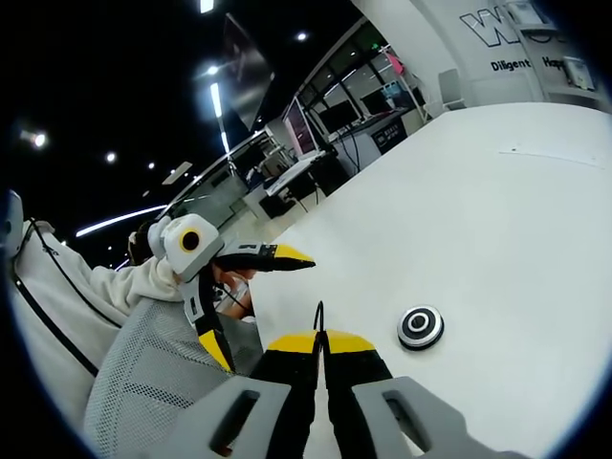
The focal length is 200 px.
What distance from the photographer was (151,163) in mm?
2961

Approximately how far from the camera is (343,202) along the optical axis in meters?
0.528

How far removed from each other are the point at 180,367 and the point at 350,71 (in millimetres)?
4406

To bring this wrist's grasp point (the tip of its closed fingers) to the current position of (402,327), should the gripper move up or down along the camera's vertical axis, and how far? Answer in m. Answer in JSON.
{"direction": "down", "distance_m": 0.021}

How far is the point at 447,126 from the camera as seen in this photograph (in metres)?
0.572

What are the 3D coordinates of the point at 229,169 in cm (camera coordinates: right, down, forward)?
(-218.9, -168.4, 471.2)

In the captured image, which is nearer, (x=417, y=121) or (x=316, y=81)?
(x=417, y=121)

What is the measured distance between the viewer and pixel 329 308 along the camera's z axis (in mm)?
257

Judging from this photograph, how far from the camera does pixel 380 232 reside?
325mm

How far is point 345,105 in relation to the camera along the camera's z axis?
246.5 cm

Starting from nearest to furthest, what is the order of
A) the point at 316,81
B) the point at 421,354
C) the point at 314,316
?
the point at 421,354 → the point at 314,316 → the point at 316,81

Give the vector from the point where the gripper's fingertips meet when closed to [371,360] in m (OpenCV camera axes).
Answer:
(0.019, -0.010, -0.056)

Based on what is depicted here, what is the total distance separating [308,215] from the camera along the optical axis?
0.601 m

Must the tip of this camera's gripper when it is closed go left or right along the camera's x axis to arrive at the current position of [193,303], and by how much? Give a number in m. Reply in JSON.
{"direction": "left", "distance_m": 0.146}

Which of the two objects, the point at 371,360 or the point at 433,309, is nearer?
the point at 371,360

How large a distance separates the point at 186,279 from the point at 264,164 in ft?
13.218

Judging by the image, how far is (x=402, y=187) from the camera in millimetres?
405

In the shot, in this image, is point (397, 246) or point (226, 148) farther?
point (226, 148)

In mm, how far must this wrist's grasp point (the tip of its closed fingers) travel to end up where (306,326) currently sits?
140

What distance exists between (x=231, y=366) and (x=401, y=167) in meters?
0.555

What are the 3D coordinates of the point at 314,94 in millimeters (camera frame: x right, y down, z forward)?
(-21, -3273, 3892)

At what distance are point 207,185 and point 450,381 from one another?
5.592 meters

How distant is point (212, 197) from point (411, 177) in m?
5.244

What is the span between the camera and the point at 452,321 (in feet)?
0.468

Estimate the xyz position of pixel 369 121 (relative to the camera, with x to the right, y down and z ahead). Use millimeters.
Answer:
(661, -1372, 2123)

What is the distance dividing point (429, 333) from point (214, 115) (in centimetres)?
441.7

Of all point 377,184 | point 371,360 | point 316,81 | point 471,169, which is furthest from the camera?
point 316,81
